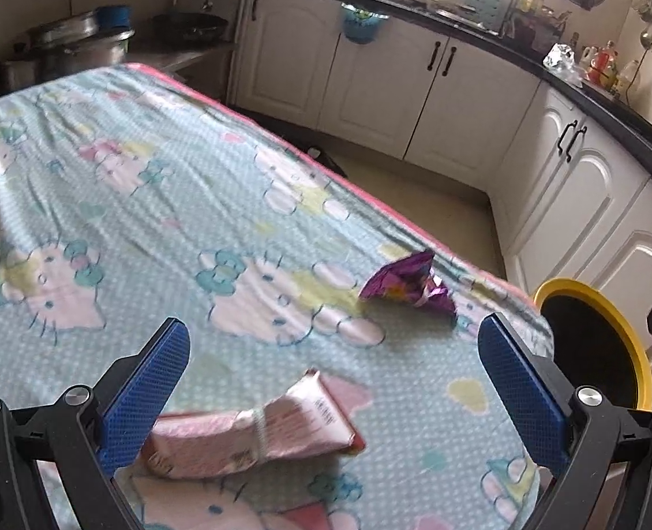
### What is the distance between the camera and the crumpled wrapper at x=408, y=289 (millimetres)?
278

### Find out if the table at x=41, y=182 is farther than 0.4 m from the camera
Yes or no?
No.

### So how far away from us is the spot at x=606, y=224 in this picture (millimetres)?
626

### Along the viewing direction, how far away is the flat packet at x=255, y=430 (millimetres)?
168

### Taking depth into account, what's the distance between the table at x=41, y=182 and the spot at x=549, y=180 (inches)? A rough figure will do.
48

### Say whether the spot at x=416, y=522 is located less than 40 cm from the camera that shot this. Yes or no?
Yes.

